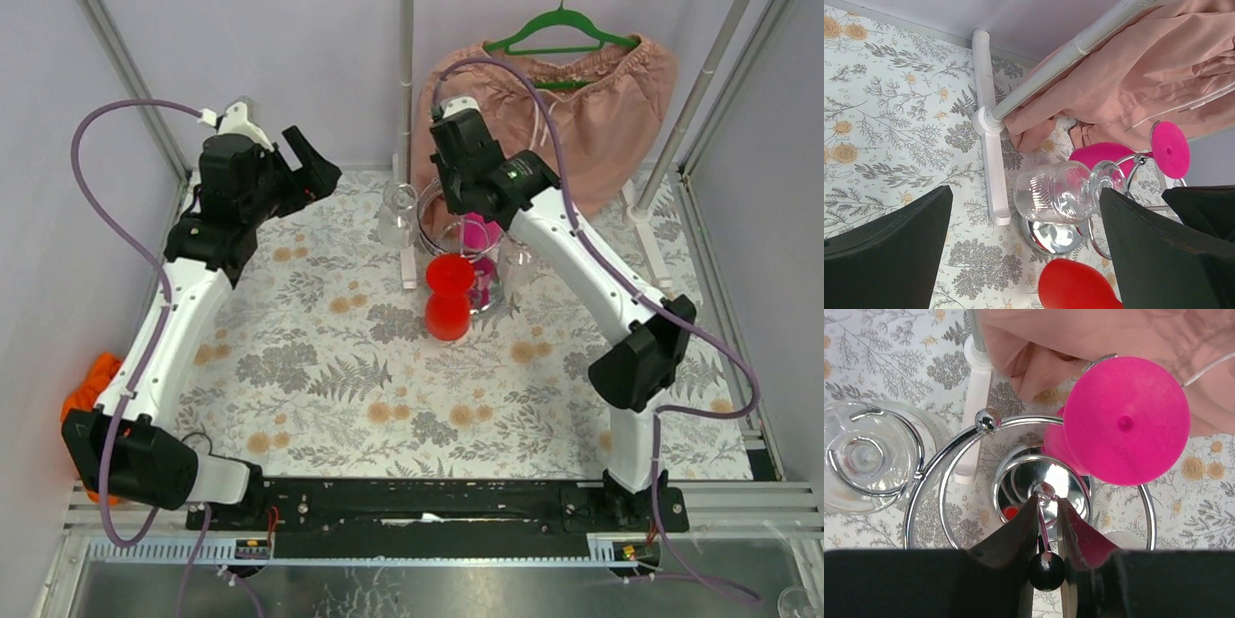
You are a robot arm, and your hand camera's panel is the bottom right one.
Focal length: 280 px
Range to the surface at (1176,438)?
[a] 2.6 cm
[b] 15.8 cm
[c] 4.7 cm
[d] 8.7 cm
b
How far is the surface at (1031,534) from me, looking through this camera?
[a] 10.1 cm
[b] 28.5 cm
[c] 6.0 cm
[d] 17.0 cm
a
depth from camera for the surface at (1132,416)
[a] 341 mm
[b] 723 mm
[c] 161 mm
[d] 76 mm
c
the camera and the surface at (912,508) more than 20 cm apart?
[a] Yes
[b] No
b
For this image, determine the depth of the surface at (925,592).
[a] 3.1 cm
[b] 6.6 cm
a
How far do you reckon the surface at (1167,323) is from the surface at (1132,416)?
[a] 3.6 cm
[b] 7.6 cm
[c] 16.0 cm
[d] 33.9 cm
c
